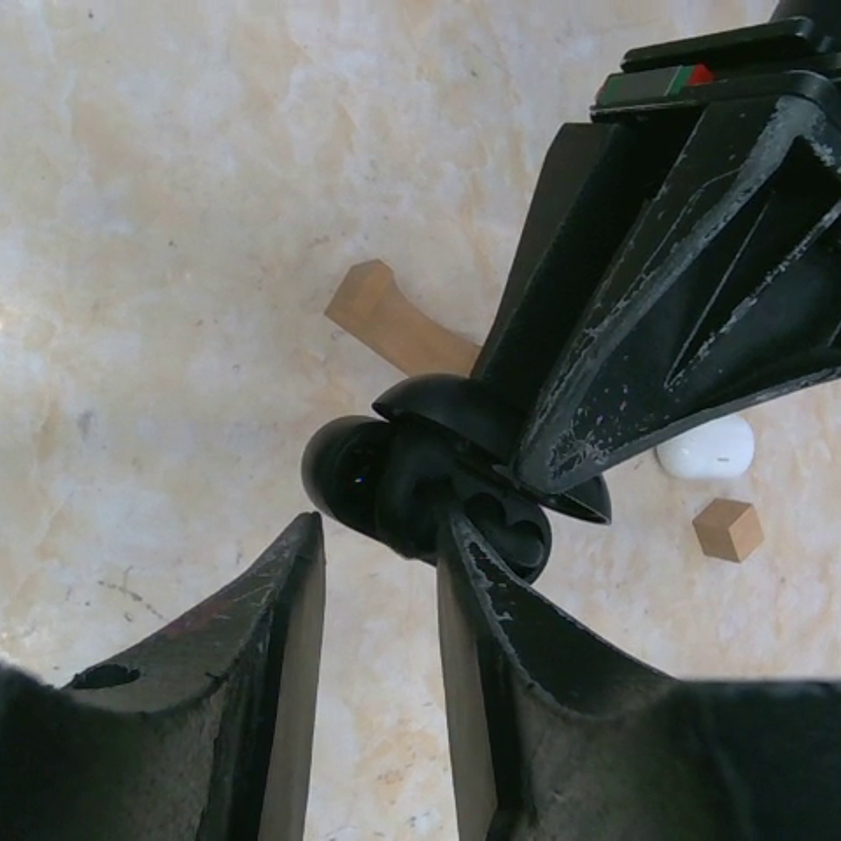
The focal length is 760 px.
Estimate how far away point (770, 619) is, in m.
0.486
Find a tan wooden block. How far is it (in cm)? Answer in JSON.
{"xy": [727, 526], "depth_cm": 42.5}
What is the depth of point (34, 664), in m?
0.270
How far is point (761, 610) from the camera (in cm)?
48.0
